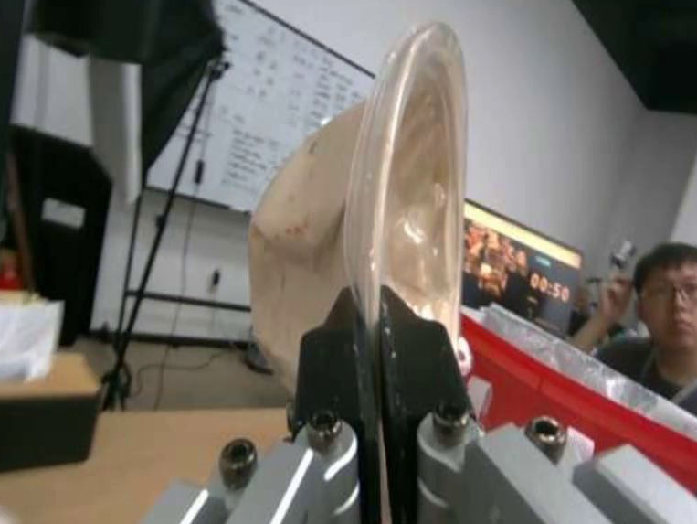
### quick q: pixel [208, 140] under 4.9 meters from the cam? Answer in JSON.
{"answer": true}

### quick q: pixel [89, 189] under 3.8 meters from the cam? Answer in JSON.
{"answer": true}

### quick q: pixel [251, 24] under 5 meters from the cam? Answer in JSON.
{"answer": true}

